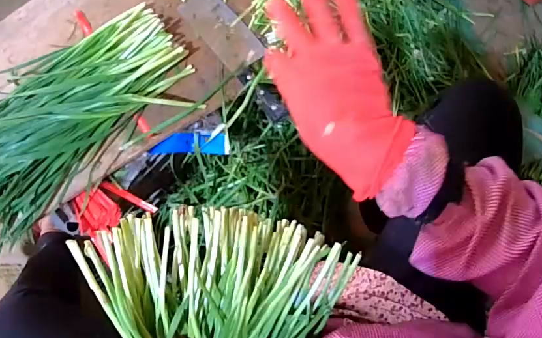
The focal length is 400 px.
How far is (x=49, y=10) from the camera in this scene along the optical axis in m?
0.651

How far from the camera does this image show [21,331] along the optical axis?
16.64 inches

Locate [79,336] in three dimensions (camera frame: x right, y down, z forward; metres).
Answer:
(-0.240, 0.216, 0.438)

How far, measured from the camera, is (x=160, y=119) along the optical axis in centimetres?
61.2

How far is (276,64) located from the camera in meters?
0.335

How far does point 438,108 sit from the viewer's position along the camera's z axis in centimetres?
47.1

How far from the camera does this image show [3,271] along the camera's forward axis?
0.580 m

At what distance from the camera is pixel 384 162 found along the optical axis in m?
0.292

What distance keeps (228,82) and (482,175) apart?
16.91 inches

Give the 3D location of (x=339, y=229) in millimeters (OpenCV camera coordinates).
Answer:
(128, 109, 729)

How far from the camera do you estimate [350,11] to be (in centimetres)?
32.7

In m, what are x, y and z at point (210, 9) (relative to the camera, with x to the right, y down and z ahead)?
(-0.094, -0.276, 0.645)

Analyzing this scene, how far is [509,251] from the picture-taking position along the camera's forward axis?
25.8 centimetres
